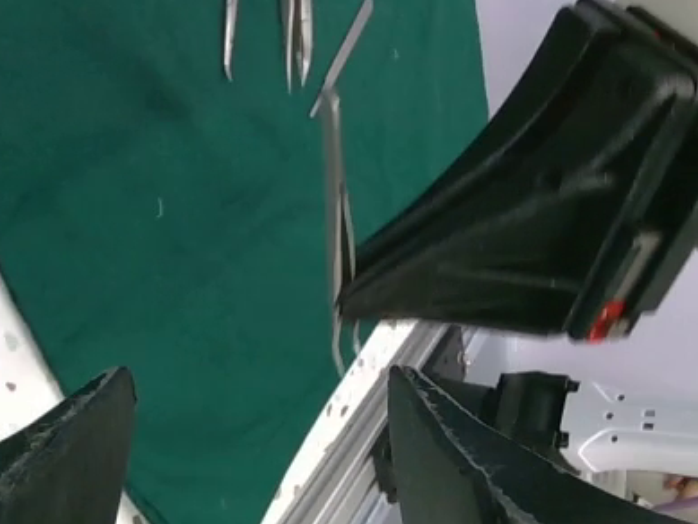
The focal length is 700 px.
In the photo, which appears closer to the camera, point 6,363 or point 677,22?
point 677,22

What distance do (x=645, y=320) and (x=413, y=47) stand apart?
47.4 centimetres

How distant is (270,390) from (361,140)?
200 millimetres

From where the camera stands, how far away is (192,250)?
373 millimetres

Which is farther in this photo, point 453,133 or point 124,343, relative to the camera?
point 453,133

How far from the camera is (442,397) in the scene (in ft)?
0.41

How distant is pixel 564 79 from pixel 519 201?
41 millimetres

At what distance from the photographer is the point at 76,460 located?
102 mm

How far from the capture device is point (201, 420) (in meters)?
0.39

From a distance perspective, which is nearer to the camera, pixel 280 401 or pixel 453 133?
pixel 280 401

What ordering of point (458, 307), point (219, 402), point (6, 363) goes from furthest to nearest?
point (219, 402) > point (6, 363) > point (458, 307)

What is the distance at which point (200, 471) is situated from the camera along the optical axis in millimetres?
390

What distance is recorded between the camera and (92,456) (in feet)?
0.37

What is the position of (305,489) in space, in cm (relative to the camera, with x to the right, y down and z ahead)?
(-3.2, 16.6, 51.2)

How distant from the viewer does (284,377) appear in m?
0.47

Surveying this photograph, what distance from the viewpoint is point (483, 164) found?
239 mm

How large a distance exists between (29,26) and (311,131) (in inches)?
8.72

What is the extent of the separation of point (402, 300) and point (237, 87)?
202mm

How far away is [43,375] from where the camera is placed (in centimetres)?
29.8

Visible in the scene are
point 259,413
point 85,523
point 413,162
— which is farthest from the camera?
point 413,162

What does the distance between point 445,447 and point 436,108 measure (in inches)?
23.04

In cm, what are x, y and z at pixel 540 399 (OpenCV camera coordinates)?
(16.2, 11.6, 60.5)

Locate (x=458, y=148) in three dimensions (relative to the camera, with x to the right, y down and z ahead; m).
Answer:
(0.109, -0.114, 0.712)
